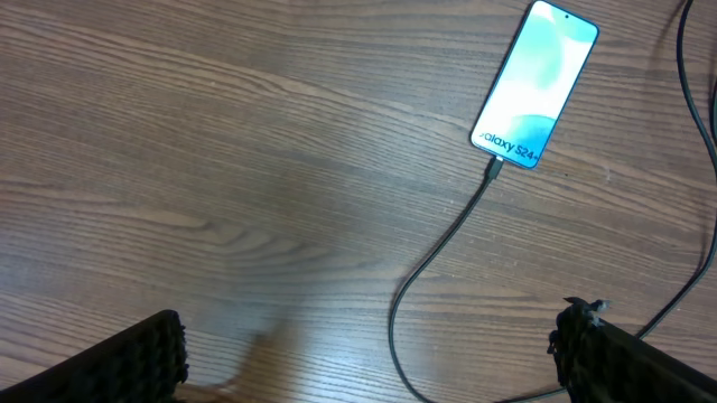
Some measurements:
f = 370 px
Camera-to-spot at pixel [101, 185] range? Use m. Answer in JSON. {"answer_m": 0.370}
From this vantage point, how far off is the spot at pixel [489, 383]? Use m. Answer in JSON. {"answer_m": 0.406}
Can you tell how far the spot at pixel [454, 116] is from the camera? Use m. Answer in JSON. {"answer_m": 0.374}
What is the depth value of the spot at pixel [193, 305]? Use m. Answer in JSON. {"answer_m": 0.387}
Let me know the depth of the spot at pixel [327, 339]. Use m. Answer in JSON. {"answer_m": 0.395}
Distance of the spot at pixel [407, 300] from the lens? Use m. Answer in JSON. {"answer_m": 0.394}
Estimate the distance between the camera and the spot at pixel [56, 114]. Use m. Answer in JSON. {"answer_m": 0.362}
